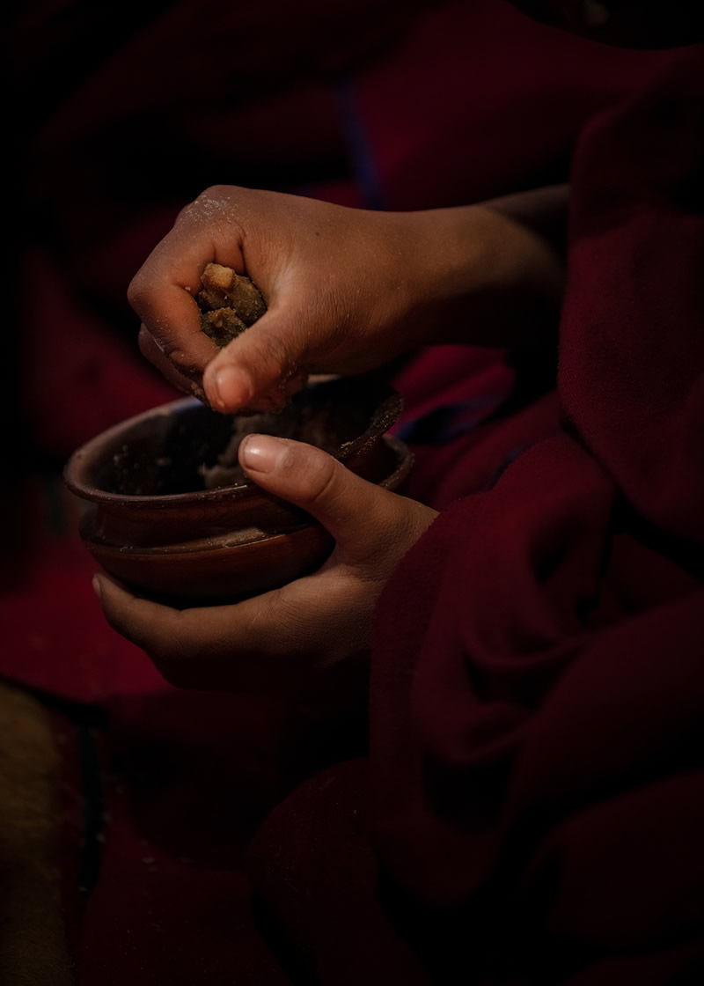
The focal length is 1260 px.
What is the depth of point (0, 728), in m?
0.565
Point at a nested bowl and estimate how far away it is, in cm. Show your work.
Position in the image: (221, 519)
Edge pixels: (82, 537), (399, 440)
Size in pixels = sqrt((399 - 82)^2 + (537 - 440)^2) = 332 px
Physical size: about 11.8 cm
Distance from the camera = focal length * physical size / size in pixels = 1260 * 11.8 / 332 = 44.8 cm
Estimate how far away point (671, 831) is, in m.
0.340
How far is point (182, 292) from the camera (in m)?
0.434
